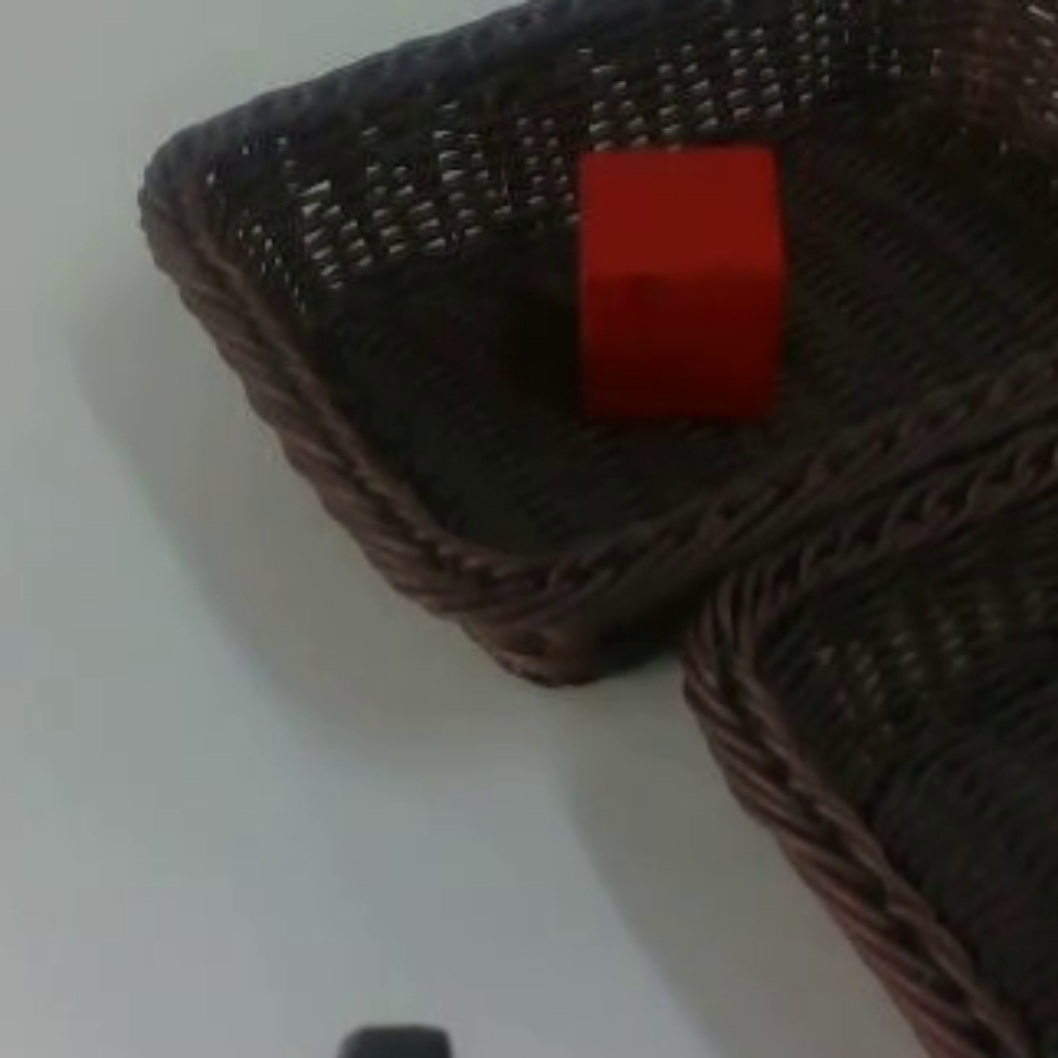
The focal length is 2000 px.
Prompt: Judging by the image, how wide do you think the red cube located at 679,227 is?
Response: 4.9 centimetres.

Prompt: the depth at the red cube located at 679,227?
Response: 49.0 centimetres.

